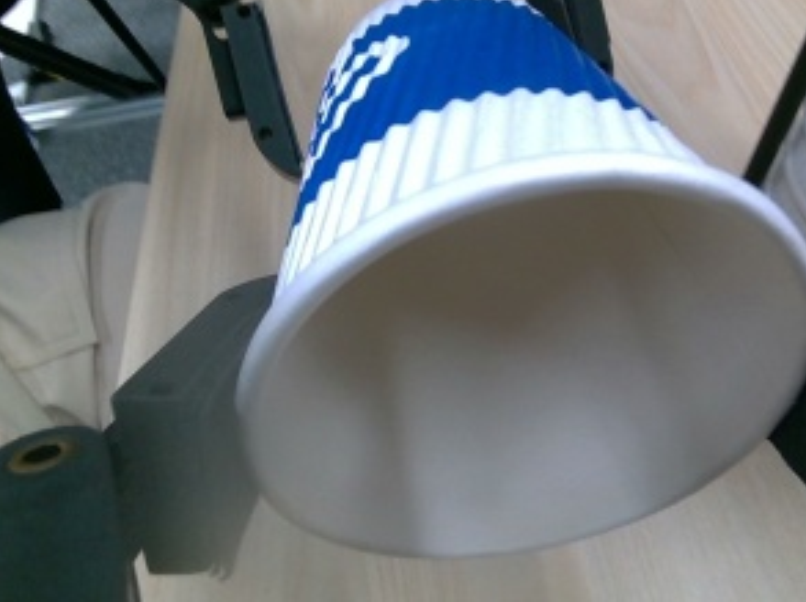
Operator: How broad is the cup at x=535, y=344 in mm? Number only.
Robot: 67
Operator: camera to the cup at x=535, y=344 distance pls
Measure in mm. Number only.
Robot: 94
